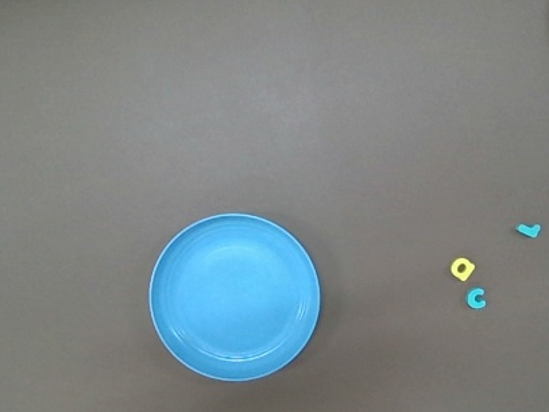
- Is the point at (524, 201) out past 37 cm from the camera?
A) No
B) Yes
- B
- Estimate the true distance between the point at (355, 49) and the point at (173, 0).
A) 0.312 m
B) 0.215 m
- B
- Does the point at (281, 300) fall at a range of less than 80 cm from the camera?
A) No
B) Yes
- B
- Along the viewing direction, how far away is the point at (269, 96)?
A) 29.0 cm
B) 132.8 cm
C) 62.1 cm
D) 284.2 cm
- C
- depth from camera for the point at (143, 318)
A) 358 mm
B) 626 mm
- B
